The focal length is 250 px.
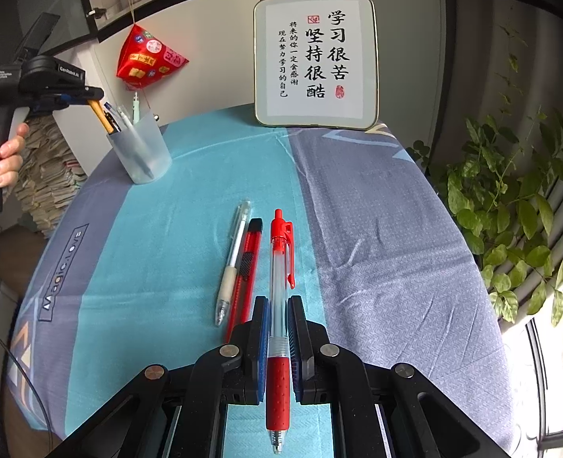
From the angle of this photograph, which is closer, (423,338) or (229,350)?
(229,350)

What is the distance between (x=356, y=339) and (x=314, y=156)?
0.226 meters

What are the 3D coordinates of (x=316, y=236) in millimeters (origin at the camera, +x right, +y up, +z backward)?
(32, -7, -218)

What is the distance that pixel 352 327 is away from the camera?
15.8cm

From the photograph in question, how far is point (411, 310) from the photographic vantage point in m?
0.159

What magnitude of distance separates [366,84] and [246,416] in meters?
0.409

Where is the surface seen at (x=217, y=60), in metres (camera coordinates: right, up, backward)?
(-0.175, 0.475, -0.554)

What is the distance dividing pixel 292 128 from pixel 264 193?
156 mm

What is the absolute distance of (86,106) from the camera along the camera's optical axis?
52.6 centimetres

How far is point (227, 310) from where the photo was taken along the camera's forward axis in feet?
0.587

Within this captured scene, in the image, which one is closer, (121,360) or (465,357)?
(465,357)

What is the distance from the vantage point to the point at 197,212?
0.867ft

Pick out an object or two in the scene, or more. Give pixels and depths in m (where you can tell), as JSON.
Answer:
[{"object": "red utility knife", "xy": [245, 270], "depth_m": 0.196}, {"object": "translucent pen cup", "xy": [140, 154], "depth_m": 0.292}, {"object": "red gel pen", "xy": [279, 306], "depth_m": 0.118}, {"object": "leafy plant", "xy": [509, 206]}, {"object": "framed calligraphy sign", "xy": [316, 61], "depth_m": 0.308}, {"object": "tan pen", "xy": [100, 117]}]

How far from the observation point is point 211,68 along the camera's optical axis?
1.874 ft

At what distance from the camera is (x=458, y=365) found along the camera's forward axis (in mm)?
122

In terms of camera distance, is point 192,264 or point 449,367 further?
point 192,264

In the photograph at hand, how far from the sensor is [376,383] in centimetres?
6.3

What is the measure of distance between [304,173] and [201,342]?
0.685ft
